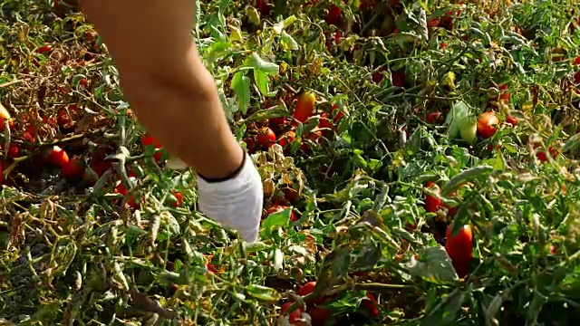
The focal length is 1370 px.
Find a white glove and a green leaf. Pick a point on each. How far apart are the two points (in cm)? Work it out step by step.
White glove: pixel (235, 201), depth ≈ 207.8 cm
Green leaf: pixel (433, 265), depth ≈ 186.4 cm
Gap across the image ≈ 29.1 cm
Depth gap = 207.8 - 186.4 = 21.4 cm
Distance = √(gap across the image² + depth gap²) = √(29.1² + 21.4²) = 36.1 cm
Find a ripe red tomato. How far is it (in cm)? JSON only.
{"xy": [459, 249], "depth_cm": 193.8}
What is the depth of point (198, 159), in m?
1.999
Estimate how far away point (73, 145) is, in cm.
263.4
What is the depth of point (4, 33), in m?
2.894
